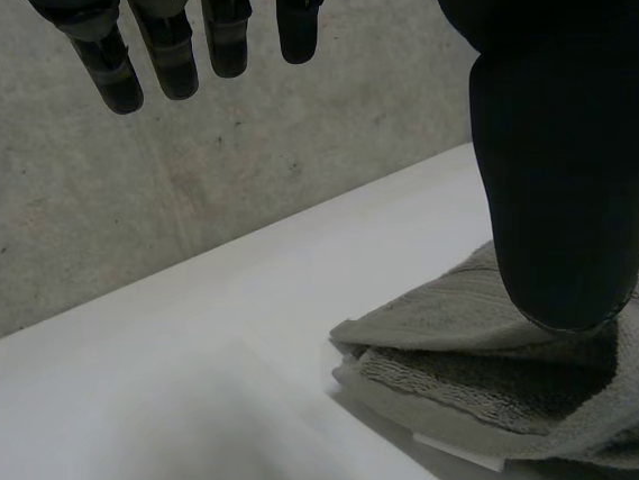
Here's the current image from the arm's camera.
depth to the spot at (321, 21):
729 millimetres.
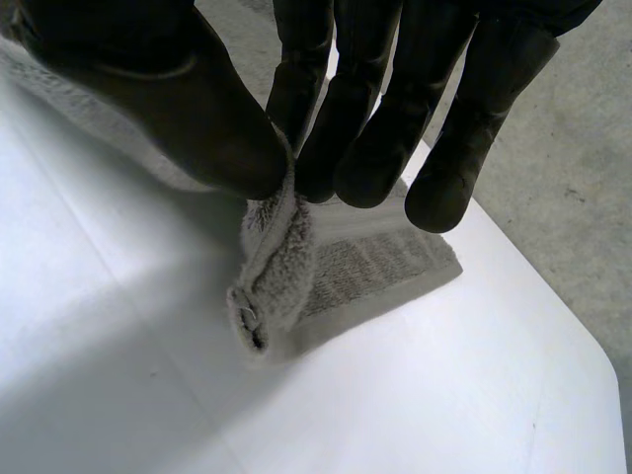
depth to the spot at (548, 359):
434 millimetres.
